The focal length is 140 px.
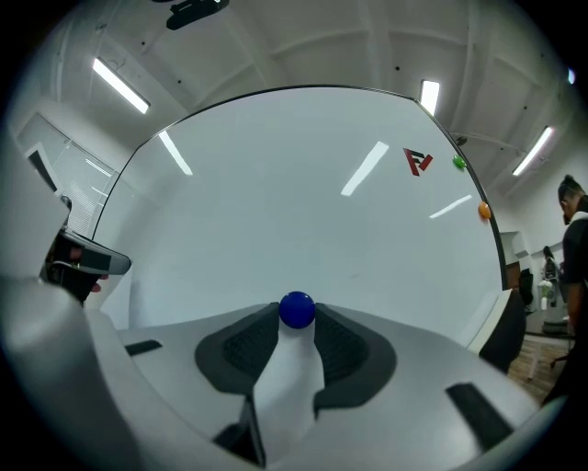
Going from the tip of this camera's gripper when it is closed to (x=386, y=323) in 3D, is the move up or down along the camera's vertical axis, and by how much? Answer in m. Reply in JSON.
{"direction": "down", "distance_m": 0.036}

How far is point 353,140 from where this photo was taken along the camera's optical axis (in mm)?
178

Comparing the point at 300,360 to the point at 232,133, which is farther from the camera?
the point at 232,133

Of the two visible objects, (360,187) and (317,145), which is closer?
(360,187)

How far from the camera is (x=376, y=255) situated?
0.12 m

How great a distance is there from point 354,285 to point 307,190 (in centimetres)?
11.0

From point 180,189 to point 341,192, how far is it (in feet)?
0.83

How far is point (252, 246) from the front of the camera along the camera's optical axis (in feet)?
0.45

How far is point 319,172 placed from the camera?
16.1 centimetres

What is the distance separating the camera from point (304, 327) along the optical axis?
0.11 metres

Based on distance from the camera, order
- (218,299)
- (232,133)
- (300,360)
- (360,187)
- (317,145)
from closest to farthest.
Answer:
1. (300,360)
2. (218,299)
3. (360,187)
4. (317,145)
5. (232,133)

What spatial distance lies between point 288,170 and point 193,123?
1.408 feet

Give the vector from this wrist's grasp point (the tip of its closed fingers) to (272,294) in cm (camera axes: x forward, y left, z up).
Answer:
(1.2, 1.4, -0.1)

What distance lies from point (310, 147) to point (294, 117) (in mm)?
110

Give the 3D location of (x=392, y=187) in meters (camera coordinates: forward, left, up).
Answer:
(0.143, -0.117, 0.058)

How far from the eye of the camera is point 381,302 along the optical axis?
10.5 cm

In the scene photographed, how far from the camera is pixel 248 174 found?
0.17 metres

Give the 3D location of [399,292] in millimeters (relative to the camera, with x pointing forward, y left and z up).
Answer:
(105, -95, -54)

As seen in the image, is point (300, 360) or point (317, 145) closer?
point (300, 360)

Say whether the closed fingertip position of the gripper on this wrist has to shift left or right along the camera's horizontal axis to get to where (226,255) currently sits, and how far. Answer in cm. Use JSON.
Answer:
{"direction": "left", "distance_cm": 6.7}

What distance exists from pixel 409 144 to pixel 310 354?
314mm

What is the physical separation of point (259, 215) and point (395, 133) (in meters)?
0.27

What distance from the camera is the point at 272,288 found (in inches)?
4.75

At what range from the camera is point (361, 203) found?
14.0 cm

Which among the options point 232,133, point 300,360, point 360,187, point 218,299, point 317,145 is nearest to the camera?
point 300,360

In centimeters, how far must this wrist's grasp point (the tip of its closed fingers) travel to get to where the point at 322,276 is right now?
3.7

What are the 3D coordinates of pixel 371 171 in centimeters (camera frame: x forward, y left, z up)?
(15.4, -9.6, 8.0)
